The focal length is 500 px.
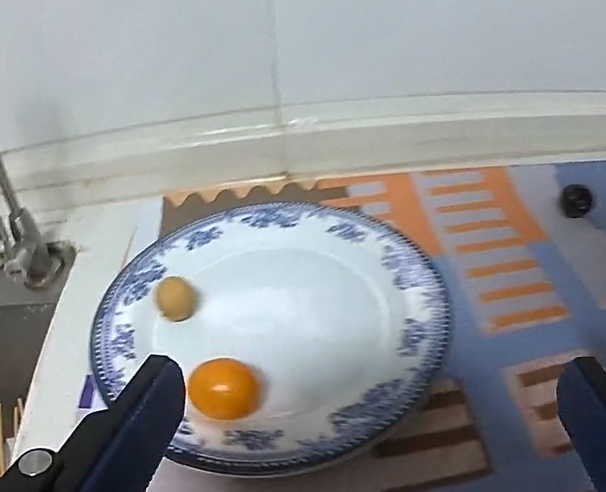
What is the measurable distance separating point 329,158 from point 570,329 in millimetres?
249

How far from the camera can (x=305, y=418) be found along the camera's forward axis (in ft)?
0.782

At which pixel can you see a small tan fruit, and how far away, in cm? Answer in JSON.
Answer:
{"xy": [174, 298], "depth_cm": 29.7}

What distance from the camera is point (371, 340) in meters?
0.278

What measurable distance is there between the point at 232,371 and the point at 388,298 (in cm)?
10.9

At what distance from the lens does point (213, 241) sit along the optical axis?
0.355 meters

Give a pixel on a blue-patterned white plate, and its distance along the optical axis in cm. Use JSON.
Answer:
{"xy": [377, 258], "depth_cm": 32.5}

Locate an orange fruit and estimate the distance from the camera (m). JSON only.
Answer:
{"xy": [222, 388], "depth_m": 0.234}

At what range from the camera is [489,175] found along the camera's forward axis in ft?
1.334

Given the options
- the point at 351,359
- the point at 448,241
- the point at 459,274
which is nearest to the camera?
the point at 351,359

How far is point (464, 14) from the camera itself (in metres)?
0.368

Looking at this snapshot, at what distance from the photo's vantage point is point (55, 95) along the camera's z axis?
0.384m

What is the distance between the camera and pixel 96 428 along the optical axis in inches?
3.38

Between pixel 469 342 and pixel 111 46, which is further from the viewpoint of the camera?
pixel 111 46

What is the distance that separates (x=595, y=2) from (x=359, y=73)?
238 millimetres

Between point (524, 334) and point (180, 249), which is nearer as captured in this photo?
point (524, 334)

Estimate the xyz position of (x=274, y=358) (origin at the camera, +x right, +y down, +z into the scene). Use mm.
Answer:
(-17, 64, 277)

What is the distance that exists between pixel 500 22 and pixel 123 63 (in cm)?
32.5

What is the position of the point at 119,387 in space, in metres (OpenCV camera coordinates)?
(-0.103, 0.078, 0.254)

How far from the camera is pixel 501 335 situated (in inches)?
10.77
